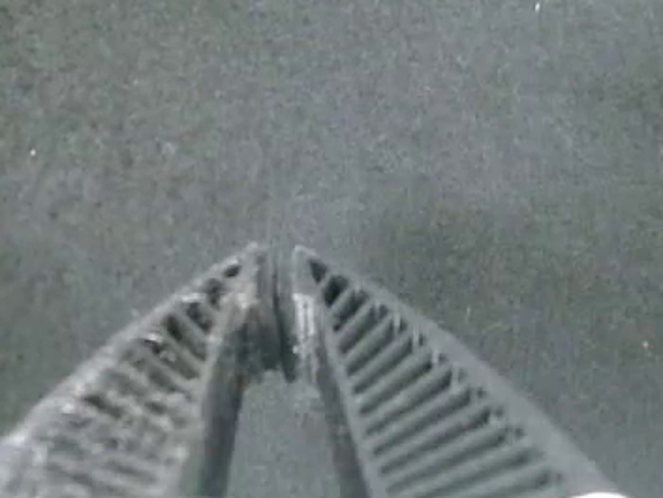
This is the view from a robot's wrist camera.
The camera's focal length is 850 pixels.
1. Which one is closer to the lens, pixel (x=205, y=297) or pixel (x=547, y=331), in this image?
pixel (x=205, y=297)
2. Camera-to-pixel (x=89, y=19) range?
18.2cm
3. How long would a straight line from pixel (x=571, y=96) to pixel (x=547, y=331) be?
5.4cm
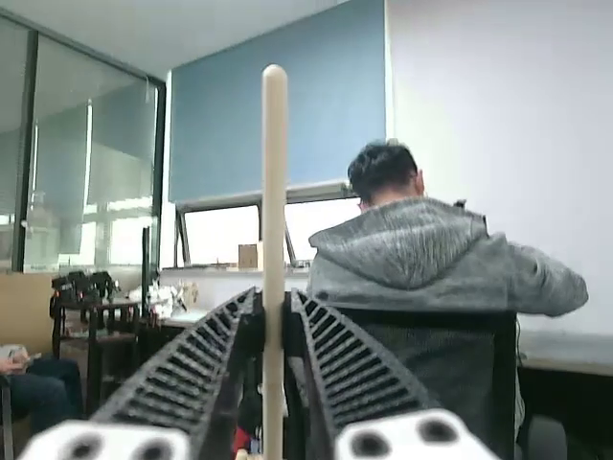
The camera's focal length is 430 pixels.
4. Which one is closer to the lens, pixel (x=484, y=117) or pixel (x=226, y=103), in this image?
pixel (x=484, y=117)
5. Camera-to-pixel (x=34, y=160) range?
291.9cm
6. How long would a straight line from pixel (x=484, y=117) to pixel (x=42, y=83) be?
285.0cm
